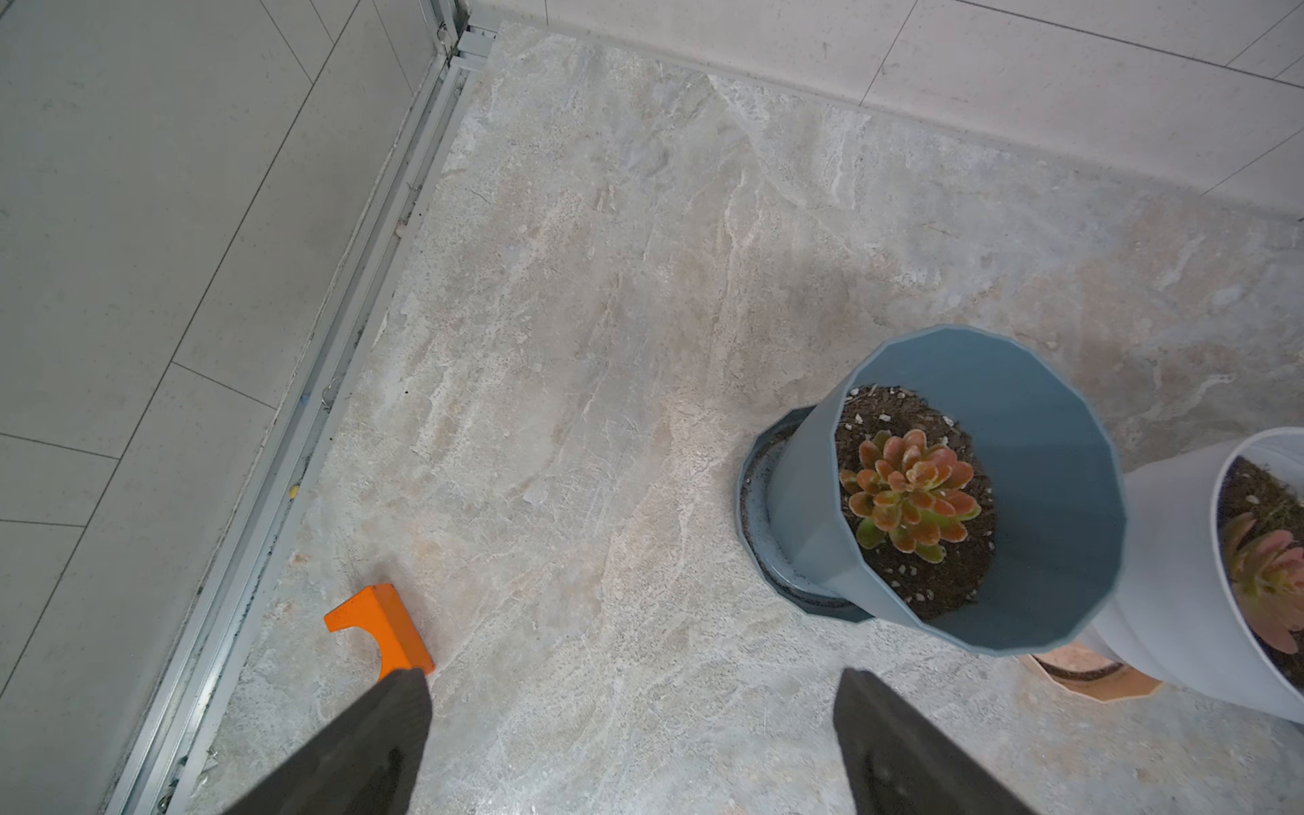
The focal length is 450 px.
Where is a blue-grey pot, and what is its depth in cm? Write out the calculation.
Pixel: (1043, 448)
Edges: (894, 622), (1035, 354)
Apparent size = sqrt((1035 - 894)**2 + (622 - 354)**2) = 303 px
Physical size ~ 14.4 cm
Depth = focal length * physical size / apparent size = 450 * 14.4 / 303 = 21.4 cm
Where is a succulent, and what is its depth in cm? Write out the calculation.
Pixel: (907, 502)
Edges: (897, 548), (922, 431)
Apparent size = sqrt((922 - 897)**2 + (548 - 431)**2) = 120 px
Physical size ~ 6.2 cm
Depth = focal length * physical size / apparent size = 450 * 6.2 / 120 = 23.2 cm
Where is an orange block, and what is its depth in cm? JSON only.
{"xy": [373, 612], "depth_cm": 25.9}
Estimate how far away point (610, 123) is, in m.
0.392
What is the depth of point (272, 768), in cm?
26.2
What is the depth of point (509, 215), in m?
0.363
